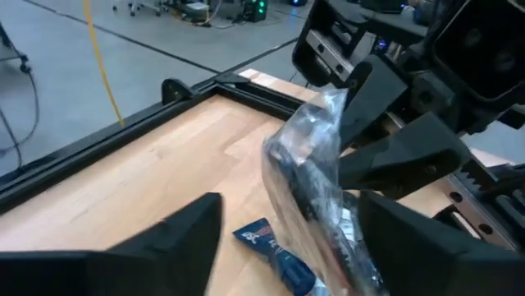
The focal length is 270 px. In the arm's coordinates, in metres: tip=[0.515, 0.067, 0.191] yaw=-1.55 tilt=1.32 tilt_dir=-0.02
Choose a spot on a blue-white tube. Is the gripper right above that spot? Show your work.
Blue-white tube: pixel (275, 250)
Where the gripper would land: below the image
Error right in the image ≈ 0.026 m
Error up in the image ≈ 0.083 m
Image right, in the arm's axes = (cos(yaw), sin(yaw)) = (cos(-1.55), sin(-1.55)) = (0.021, -1.000)
Image up, in the arm's axes = (-sin(yaw), cos(yaw)) = (1.000, 0.021)
Move = error right × image right + error up × image up = 0.026 × (0.021, -1.000) + 0.083 × (1.000, 0.021) = (0.084, -0.024) m
Goal = tip + move = (0.515, 0.067) + (0.084, -0.024) = (0.599, 0.043) m
Distance to move = √(0.084² + (-0.024)²) = 0.087 m
Lined up (within 0.02 m)? 0.087 ≥ 0.02, so no
